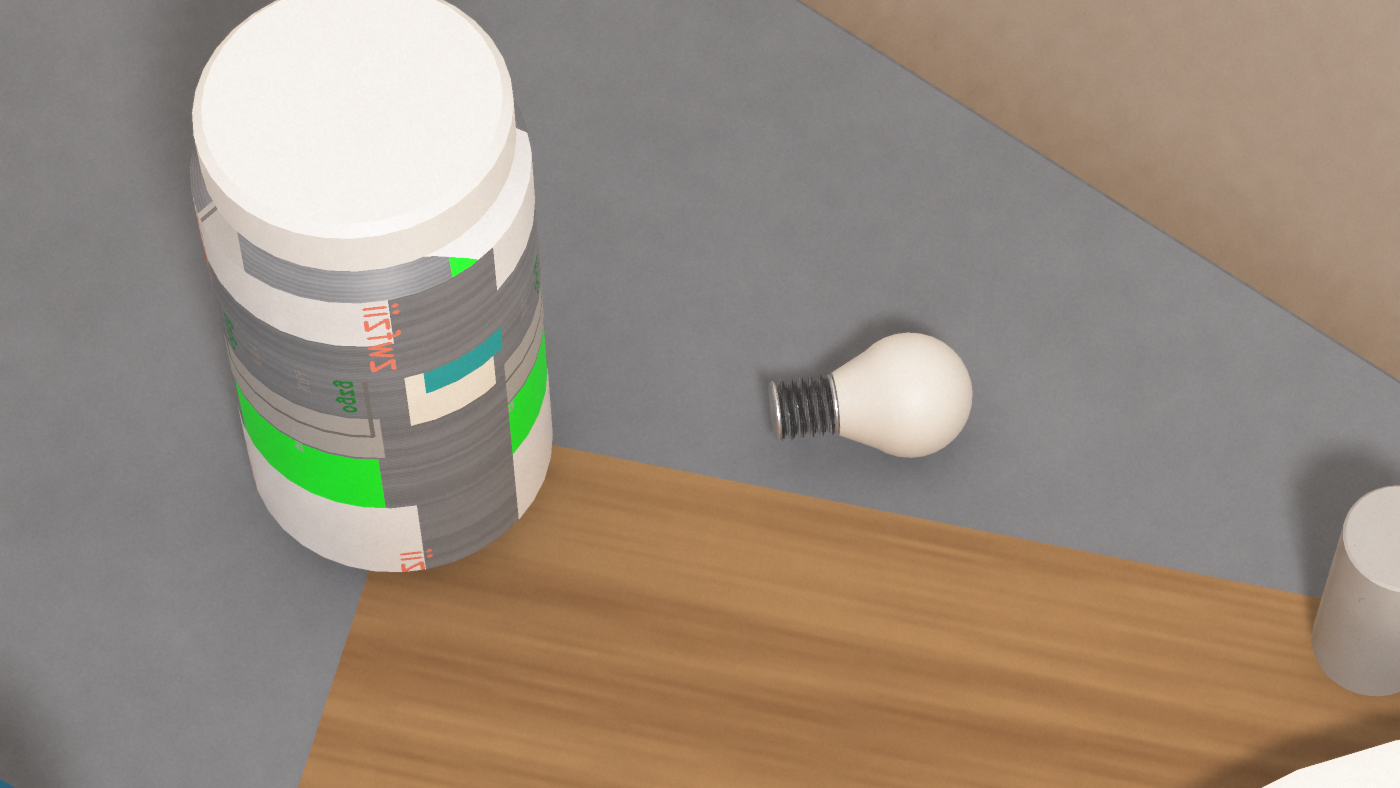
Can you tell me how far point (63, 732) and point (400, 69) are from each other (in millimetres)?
172

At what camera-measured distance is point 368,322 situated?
26.99 inches

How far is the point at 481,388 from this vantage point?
72.1 centimetres

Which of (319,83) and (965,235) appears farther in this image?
(965,235)

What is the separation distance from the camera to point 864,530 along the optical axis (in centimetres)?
78.1

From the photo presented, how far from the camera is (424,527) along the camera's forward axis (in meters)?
0.75

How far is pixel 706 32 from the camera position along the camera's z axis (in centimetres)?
85.6

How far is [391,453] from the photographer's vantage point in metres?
0.73

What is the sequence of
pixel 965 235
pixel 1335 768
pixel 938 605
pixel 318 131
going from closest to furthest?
pixel 318 131 < pixel 1335 768 < pixel 938 605 < pixel 965 235

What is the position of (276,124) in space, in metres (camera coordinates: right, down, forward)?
(-0.082, -0.052, 0.678)

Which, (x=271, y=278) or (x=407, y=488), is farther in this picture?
(x=407, y=488)

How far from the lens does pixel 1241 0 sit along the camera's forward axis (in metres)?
1.36

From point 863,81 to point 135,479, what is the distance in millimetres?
200

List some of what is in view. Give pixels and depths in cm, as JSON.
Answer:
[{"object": "jar", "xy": [376, 275], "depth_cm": 67.9}]

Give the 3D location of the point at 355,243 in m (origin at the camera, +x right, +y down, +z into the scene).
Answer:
(-0.065, -0.029, 0.667)

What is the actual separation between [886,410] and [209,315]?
0.16 m

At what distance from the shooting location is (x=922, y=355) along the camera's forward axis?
77.3 centimetres

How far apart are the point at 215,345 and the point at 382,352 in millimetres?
123
